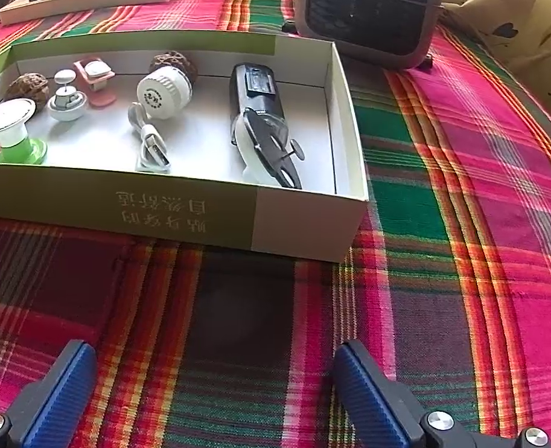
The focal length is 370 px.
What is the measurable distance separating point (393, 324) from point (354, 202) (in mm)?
50

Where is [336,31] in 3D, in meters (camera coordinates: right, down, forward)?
(0.054, -0.154, 0.269)

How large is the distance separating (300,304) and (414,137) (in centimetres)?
14.5

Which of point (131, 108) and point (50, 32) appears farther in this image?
point (50, 32)

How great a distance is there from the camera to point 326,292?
0.139 m

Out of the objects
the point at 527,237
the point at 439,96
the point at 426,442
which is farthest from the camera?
the point at 439,96

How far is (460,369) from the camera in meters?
0.123

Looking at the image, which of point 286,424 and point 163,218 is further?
point 163,218

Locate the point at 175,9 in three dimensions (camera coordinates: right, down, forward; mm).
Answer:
(-101, -245, 359)

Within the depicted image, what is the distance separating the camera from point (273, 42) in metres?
0.217

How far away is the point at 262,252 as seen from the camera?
0.483ft

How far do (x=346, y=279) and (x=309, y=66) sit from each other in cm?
14.9

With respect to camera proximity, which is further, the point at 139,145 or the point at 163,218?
the point at 139,145

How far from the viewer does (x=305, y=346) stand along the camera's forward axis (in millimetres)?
124

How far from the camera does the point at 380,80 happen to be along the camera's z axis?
0.269 metres

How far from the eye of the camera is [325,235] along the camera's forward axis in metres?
0.134

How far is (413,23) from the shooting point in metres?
0.245

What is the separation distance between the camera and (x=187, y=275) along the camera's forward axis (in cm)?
13.6

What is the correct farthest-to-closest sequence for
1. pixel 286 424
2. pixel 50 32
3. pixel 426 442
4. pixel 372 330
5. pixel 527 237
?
1. pixel 50 32
2. pixel 527 237
3. pixel 372 330
4. pixel 286 424
5. pixel 426 442

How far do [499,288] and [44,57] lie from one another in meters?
0.322

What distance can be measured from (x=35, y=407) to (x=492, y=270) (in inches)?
7.28

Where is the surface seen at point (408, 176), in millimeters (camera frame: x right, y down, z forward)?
(72, -26, 191)

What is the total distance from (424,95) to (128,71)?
0.723 ft
